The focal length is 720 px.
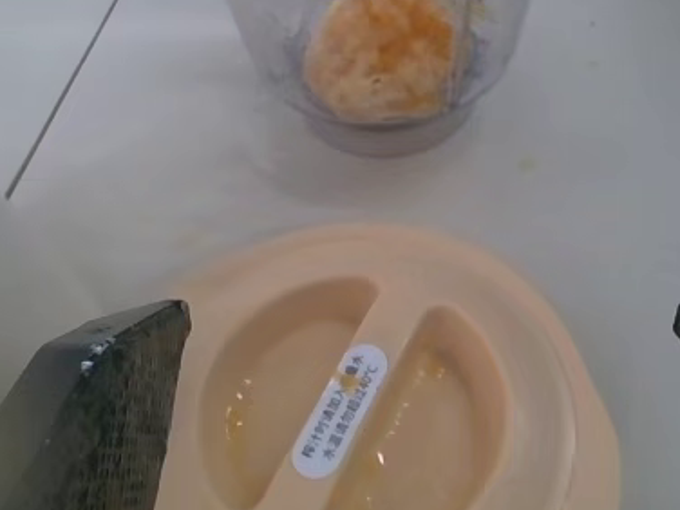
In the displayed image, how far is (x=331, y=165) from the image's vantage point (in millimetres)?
267

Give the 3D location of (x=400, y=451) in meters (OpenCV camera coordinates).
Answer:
(0.015, 0.050, 0.181)

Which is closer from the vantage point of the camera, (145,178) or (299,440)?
(299,440)

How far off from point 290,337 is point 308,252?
0.088 feet

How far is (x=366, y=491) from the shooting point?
0.176 meters

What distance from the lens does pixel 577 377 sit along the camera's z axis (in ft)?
0.602

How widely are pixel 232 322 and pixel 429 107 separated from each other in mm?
103

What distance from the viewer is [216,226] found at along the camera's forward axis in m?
0.253

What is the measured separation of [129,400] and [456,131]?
0.700 feet

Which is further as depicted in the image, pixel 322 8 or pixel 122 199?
pixel 122 199

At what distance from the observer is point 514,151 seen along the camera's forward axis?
0.863 feet

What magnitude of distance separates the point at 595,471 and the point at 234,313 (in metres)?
0.103

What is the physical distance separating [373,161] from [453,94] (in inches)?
1.54

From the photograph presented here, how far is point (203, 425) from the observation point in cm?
18.2

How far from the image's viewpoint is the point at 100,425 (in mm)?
70

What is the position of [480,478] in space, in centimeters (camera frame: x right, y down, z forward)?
(3.4, 5.4, 17.1)

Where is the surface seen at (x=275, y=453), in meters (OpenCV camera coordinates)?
(-0.017, 0.051, 0.183)

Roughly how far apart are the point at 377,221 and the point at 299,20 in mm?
70

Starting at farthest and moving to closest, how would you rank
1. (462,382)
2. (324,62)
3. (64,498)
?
(324,62) → (462,382) → (64,498)

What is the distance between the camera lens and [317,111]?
0.254 meters

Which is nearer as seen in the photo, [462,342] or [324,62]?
[462,342]

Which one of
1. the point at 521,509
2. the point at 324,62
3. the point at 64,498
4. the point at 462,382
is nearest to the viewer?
the point at 64,498

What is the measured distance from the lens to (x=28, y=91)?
313 mm
